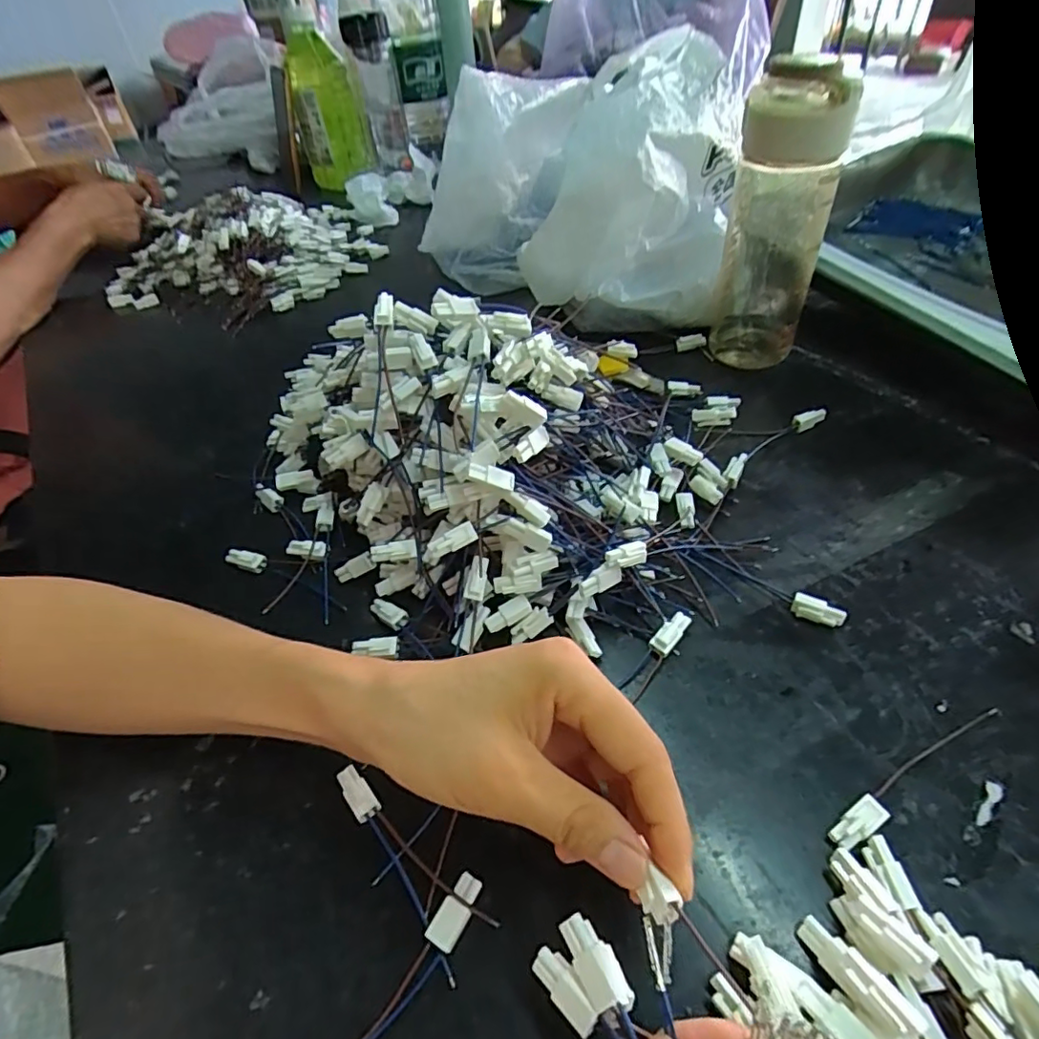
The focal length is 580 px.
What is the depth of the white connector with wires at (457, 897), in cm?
23.8
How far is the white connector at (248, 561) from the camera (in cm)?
35.7
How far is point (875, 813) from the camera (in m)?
0.239
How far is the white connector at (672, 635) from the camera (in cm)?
29.8
